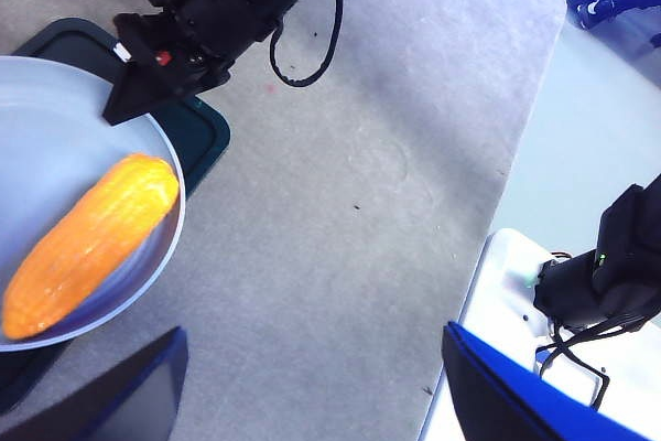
> How far to the side of the end effector does the plate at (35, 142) lie, in inches? A rough figure will do. Return JSON. Positive means right.
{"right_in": -8}
> how far do I still have to push forward to be even with the plate
(Unit: inches) A rough figure will do. Return JSON.
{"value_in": 10}
